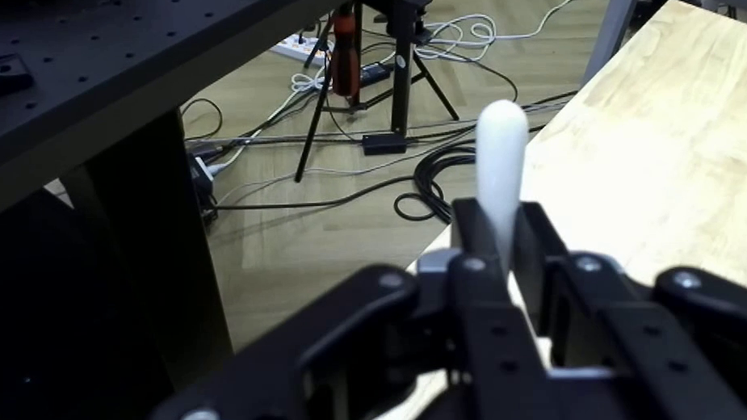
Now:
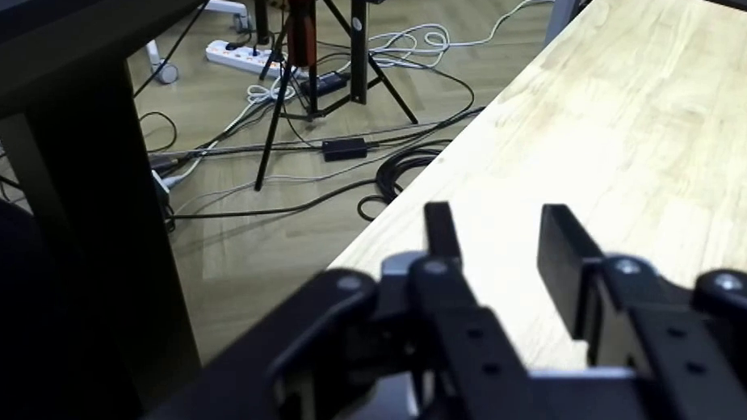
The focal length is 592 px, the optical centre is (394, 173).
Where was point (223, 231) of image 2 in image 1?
[262, 221]
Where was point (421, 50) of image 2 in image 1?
[466, 42]
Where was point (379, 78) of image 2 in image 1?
[422, 74]
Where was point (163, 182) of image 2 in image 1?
[207, 169]
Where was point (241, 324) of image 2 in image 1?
[277, 315]
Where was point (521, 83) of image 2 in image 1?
[563, 120]
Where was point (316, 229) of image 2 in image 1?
[353, 224]
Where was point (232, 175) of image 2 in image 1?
[274, 165]
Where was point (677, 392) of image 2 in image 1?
on the gripper
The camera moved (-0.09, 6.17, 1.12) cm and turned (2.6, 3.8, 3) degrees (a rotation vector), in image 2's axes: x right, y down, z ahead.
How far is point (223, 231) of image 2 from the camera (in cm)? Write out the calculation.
Match in image 1: (262, 221)
Lens distortion: small
Without the rotation = (262, 221) rotated by (-2.6, -3.8, -3) degrees = (223, 257)
Shift in y = 257 − 231 = 26 px
Pixels from centre = 257 − 173 = 84 px
Depth = (focal length × move down − pixels from centre × move ahead) ÷ shift = (592 × 6.17 − 84 × 1.12) ÷ 26 = (3652.64 − 94.08) ÷ 26 = 3558.56 ÷ 26 = 136.9 cm
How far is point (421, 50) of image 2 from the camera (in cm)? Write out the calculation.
Match in image 1: (466, 42)
Lens distortion: small
Without the rotation = (466, 42) rotated by (-2.6, -3.8, -3) degrees = (420, 68)
Shift in y = 68 − 50 = 18 px
Pixels from centre = 68 − 173 = -105 px
Depth = (focal length × move down − pixels from centre × move ahead) ÷ shift = (592 × 6.17 − (-105) × 1.12) ÷ 18 = (3652.64 − (-117.6)) ÷ 18 = 3770.24 ÷ 18 = 209.5 cm
